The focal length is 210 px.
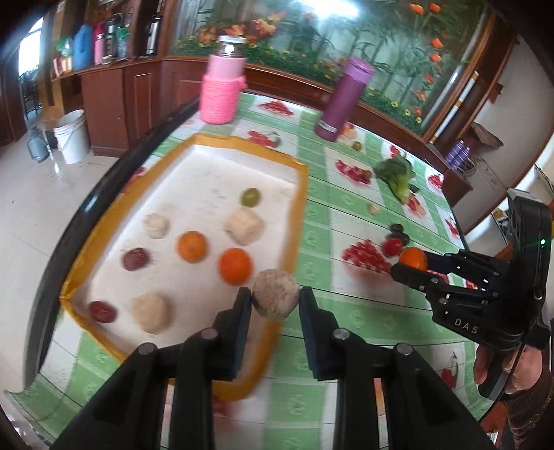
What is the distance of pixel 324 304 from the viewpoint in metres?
0.23

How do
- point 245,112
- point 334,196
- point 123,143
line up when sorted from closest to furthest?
point 334,196, point 245,112, point 123,143

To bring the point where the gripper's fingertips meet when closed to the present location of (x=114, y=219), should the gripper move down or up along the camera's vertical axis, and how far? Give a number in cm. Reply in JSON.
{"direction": "up", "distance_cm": 5.4}

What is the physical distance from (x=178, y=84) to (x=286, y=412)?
4.836ft

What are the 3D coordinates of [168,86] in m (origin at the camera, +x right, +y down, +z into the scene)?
(-0.653, -0.938, 0.941)

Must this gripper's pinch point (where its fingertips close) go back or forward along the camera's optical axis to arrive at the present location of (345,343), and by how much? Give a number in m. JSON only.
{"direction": "back", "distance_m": 0.063}

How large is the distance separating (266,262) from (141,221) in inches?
6.07

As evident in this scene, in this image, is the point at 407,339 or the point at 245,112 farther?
the point at 245,112

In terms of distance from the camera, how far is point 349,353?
6.3 cm

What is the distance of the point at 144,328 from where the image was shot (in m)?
0.13

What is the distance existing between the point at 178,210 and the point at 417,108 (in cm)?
154.7

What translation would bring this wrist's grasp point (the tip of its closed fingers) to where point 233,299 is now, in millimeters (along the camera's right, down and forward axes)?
(-39, 25, 69)

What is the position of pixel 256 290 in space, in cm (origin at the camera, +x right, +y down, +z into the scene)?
(-1.0, 2.9, 11.7)

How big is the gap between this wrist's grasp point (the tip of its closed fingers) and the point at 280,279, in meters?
0.02

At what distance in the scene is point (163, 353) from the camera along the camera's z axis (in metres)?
0.07

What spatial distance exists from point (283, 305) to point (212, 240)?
142 mm

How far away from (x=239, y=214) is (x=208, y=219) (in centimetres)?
4.7

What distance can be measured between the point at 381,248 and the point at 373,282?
6.9 centimetres

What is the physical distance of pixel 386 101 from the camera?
100.2cm

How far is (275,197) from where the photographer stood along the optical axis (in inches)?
11.56

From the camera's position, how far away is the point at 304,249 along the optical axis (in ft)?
0.86

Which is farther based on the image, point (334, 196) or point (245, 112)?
point (245, 112)

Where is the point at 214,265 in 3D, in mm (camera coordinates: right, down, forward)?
(-62, 28, 214)

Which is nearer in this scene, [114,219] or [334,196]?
[114,219]

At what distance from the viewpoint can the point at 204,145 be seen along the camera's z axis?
296mm

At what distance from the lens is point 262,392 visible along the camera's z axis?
15.7 cm

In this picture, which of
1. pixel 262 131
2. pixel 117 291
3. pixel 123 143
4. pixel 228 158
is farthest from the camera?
pixel 123 143
